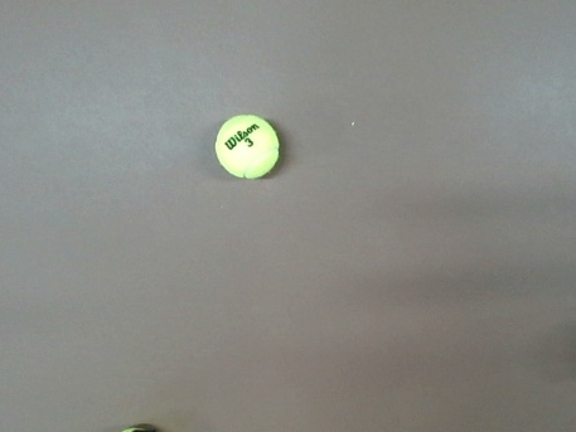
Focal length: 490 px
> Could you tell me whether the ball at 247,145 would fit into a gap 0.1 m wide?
yes
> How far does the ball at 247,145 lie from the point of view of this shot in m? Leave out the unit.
0.512
